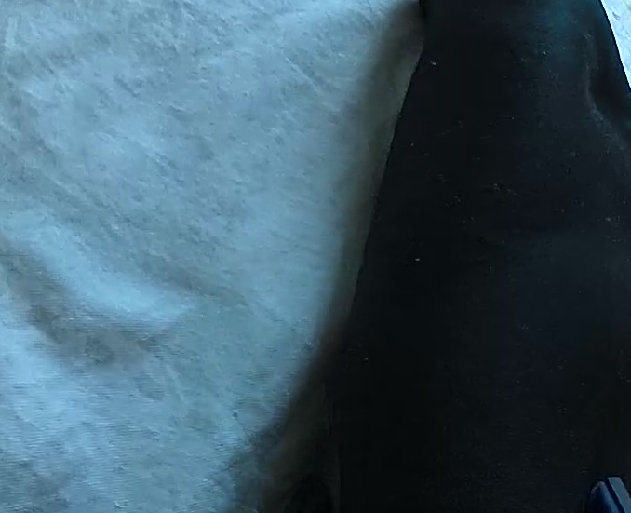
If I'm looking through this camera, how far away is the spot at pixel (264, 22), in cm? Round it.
14 cm

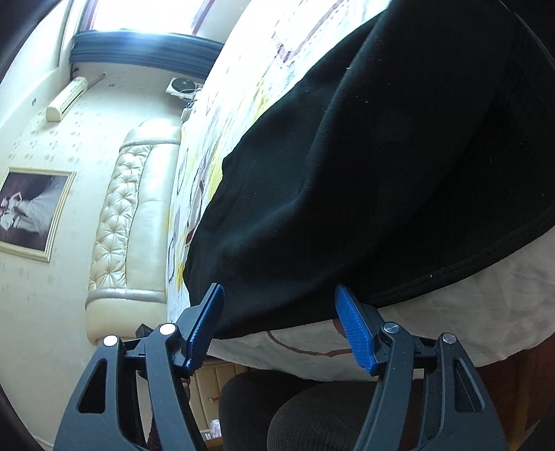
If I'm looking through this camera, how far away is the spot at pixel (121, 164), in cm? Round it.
125 cm

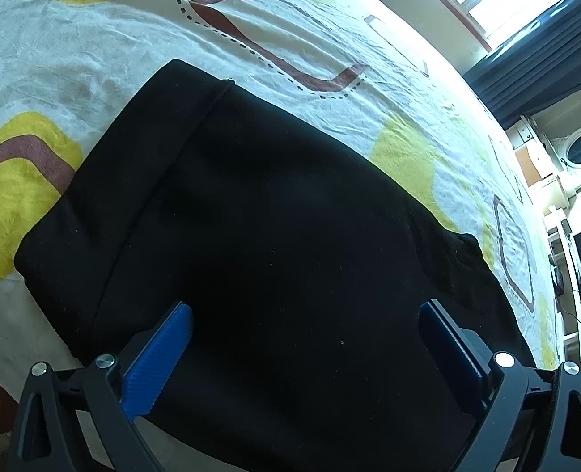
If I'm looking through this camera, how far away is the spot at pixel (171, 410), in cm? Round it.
8 cm

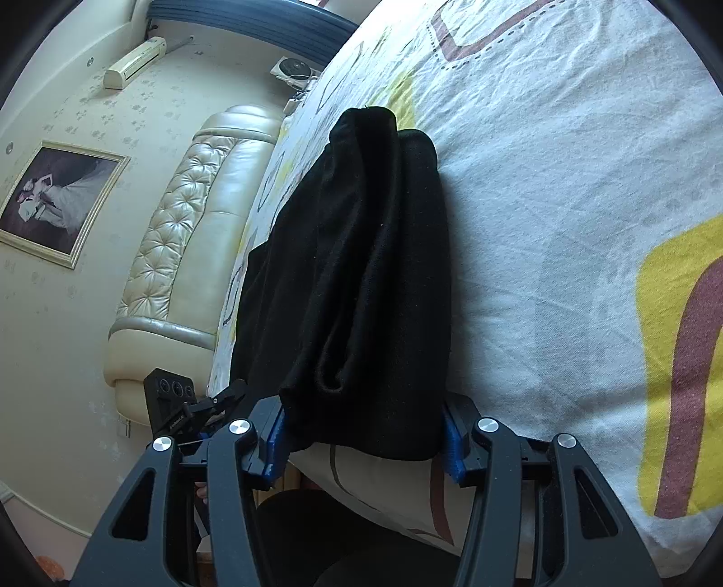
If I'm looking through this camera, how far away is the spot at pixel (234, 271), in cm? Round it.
107 cm

